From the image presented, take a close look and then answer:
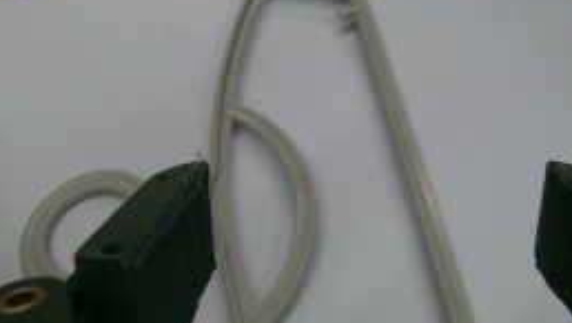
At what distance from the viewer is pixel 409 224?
227 millimetres

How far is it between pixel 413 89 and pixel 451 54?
0.04 meters

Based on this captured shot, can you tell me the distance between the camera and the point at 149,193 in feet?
0.29

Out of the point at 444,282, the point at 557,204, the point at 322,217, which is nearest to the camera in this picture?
the point at 557,204

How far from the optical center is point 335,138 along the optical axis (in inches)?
9.99

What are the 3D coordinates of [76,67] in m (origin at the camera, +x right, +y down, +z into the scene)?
(-0.119, -0.054, 0.286)

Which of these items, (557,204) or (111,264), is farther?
(557,204)

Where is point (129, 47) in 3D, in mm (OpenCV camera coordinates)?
(-92, -67, 292)

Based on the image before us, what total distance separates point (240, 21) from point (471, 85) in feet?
0.46

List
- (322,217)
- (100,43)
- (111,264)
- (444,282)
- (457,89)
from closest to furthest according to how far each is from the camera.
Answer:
(111,264)
(444,282)
(322,217)
(457,89)
(100,43)

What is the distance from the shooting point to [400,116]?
255 millimetres

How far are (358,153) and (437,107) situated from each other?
55 millimetres

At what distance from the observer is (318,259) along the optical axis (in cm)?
22.0

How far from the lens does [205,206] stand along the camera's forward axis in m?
0.10

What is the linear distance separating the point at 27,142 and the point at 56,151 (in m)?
0.02

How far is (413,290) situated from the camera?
0.691ft

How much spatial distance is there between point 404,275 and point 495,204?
60mm

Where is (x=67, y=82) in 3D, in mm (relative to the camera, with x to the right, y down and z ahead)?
(-122, -44, 280)

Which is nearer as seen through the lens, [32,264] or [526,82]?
[32,264]

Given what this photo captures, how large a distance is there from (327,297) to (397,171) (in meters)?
0.07

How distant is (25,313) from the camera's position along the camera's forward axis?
6.5 cm

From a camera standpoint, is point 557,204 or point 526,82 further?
point 526,82

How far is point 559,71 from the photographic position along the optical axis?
27.1 cm
